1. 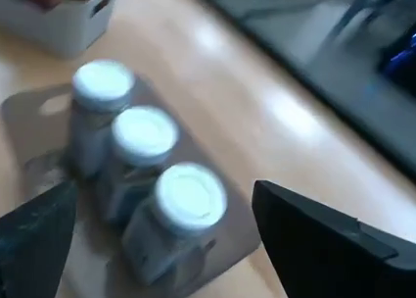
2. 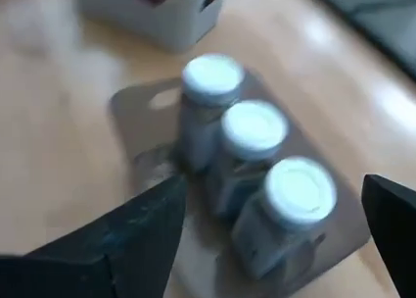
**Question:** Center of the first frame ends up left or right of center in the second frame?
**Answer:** Right.

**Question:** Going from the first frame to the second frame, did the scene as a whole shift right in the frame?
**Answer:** Yes.

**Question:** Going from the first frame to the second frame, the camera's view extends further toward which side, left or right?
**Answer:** Left.

